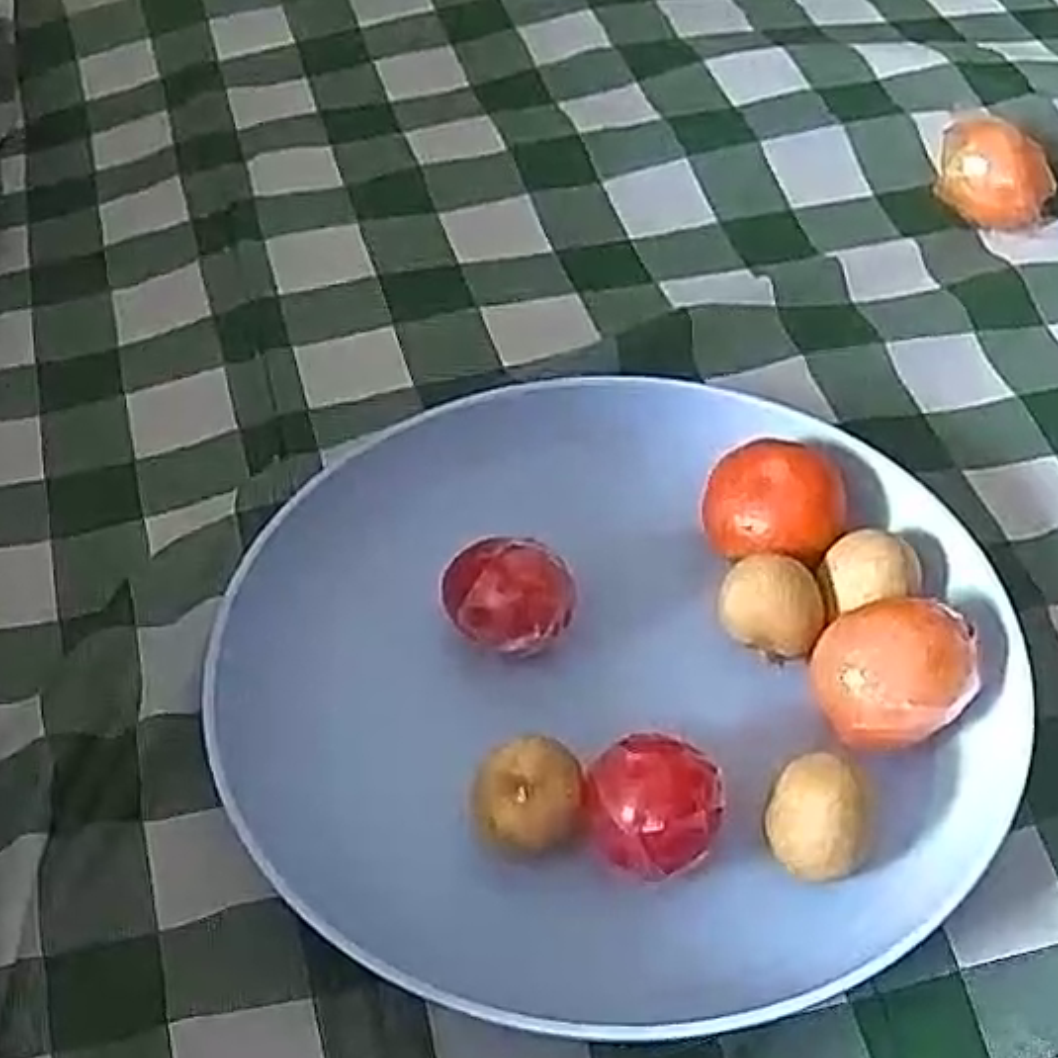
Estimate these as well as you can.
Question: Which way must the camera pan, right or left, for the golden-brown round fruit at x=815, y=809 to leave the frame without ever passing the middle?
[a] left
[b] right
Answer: a

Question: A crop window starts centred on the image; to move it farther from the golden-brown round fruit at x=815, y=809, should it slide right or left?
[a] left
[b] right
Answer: a

